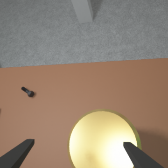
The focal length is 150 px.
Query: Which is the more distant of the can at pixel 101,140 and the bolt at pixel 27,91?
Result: the bolt
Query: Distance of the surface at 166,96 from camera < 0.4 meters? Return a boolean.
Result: true
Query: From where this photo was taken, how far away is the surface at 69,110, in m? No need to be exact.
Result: 0.29 meters
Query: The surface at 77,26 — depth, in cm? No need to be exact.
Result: 163 centimeters
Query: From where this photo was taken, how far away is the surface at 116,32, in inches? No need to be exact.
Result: 57 inches
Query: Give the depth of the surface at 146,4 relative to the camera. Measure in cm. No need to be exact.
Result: 151 centimeters
